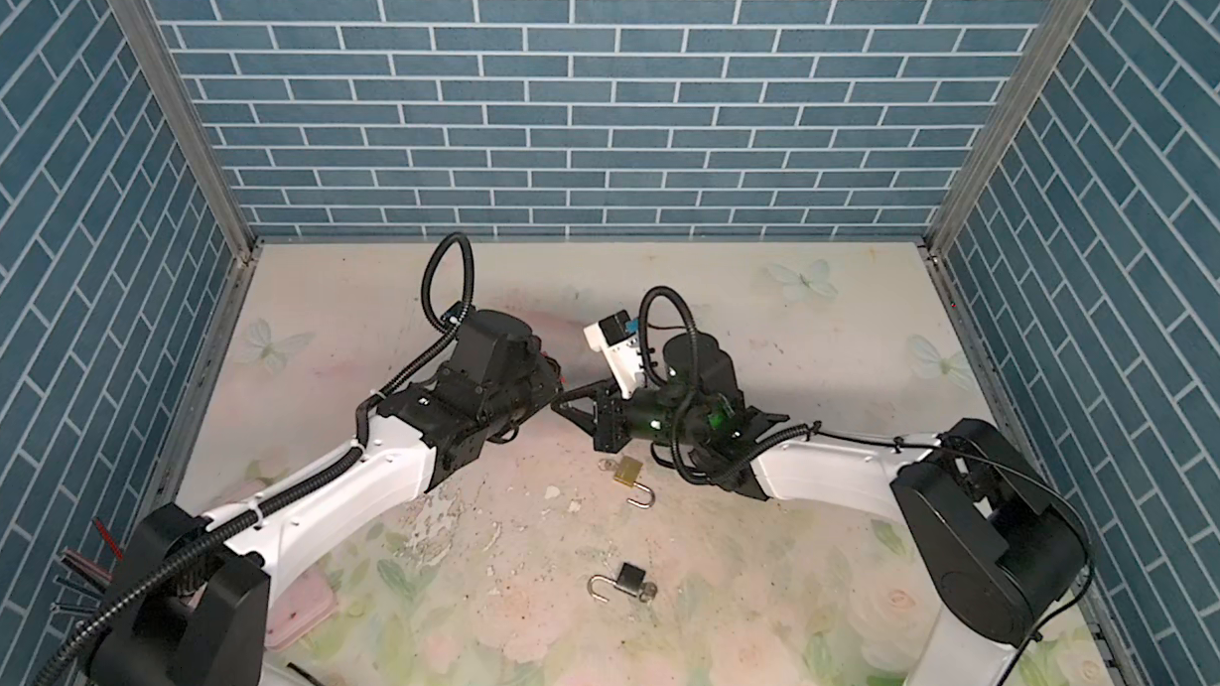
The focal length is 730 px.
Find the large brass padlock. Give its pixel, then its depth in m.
(627, 471), 0.961 m
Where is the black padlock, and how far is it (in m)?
(633, 580), 0.868 m
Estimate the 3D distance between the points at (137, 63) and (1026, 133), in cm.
124.5
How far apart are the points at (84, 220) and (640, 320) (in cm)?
65.9
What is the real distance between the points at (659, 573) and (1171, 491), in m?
0.567
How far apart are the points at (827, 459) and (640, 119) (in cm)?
63.7
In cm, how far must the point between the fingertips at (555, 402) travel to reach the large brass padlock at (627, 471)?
16.6
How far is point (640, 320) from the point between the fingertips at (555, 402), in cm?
16.3
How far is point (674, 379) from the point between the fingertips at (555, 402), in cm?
18.6
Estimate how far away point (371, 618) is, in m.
0.849
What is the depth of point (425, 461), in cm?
59.1
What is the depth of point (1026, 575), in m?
0.484
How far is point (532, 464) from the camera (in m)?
0.977
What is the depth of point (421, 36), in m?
0.984
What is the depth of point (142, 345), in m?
0.986
